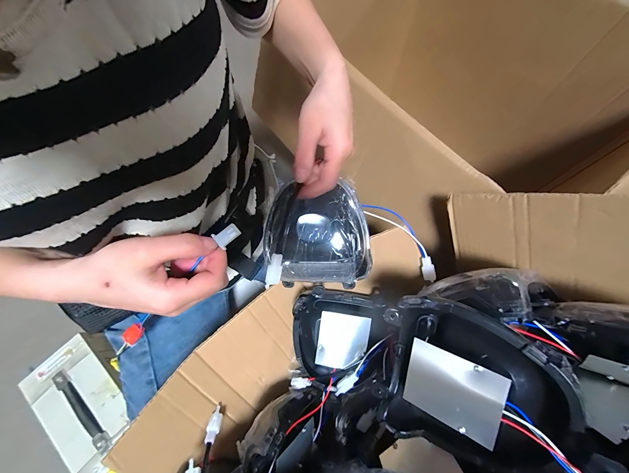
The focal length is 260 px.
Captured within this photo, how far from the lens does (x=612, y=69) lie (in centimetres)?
55.5

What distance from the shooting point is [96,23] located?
128 millimetres

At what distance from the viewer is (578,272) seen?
0.27m

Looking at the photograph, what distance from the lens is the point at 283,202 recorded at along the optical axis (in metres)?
0.33

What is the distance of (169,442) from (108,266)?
22.1cm

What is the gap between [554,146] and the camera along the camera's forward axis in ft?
2.58

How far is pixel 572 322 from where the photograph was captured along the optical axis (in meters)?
0.22

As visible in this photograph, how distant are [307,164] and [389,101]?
0.724 feet

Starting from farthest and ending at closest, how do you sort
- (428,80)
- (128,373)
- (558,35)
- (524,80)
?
(428,80)
(524,80)
(558,35)
(128,373)

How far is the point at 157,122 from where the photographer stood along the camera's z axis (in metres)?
0.16

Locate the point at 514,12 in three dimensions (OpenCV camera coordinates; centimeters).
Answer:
(48.4, -54.1, 64.2)

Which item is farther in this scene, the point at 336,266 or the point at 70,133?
the point at 336,266

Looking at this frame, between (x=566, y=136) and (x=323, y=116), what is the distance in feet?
2.88

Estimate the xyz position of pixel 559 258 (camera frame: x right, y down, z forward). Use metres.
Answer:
(0.252, 0.023, 0.273)

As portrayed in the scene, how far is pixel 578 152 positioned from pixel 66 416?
1400mm

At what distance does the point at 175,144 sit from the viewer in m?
0.17

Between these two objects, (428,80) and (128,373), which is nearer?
(128,373)

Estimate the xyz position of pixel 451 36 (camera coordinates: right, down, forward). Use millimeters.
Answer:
(422, -618, 818)

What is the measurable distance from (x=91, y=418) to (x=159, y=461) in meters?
0.44

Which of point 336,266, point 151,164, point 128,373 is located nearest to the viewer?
point 151,164

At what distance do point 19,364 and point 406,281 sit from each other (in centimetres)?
214.6

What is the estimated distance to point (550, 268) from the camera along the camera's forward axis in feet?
0.93

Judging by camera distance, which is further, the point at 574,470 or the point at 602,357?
the point at 602,357
